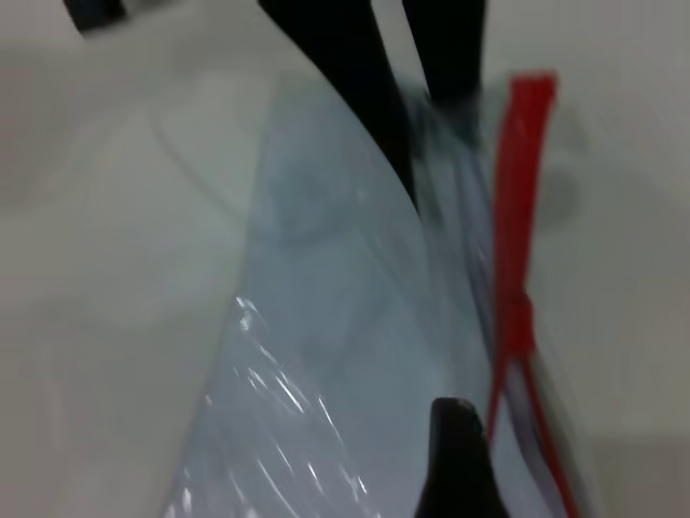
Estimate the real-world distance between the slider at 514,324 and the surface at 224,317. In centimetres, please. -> 14.3 centimetres.
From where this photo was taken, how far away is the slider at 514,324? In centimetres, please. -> 30.1 centimetres.
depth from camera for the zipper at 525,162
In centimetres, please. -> 32.3 centimetres.
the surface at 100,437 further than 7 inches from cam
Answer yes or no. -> Yes.
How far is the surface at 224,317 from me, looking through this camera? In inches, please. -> 13.2 inches.
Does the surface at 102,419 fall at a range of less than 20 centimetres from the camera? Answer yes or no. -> No.
